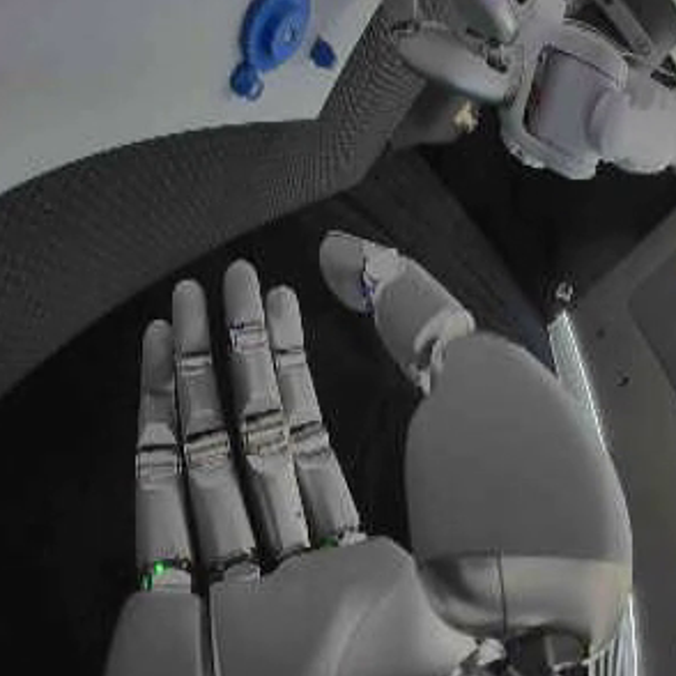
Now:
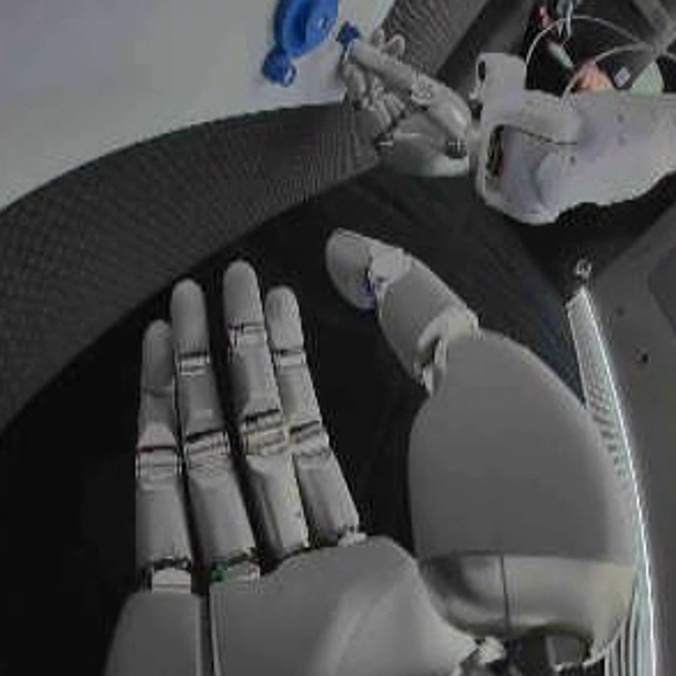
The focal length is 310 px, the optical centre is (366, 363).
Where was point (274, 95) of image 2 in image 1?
[242, 109]
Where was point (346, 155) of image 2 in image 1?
[322, 172]
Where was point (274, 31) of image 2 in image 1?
[241, 44]
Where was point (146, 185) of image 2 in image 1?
[111, 194]
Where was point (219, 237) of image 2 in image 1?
[189, 250]
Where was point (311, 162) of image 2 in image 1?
[285, 177]
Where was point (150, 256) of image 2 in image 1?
[117, 265]
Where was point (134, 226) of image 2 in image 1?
[100, 234]
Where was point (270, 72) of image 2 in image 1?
[236, 86]
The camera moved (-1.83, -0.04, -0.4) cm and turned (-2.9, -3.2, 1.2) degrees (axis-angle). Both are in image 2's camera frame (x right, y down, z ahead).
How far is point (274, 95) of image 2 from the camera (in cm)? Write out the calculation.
Same point in image 1: (242, 109)
Lens distortion: too large to triangulate
Estimated depth ~ 21.9 cm
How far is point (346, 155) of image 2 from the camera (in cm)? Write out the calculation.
Same point in image 1: (322, 172)
Lens distortion: too large to triangulate
Estimated depth ~ 46.0 cm
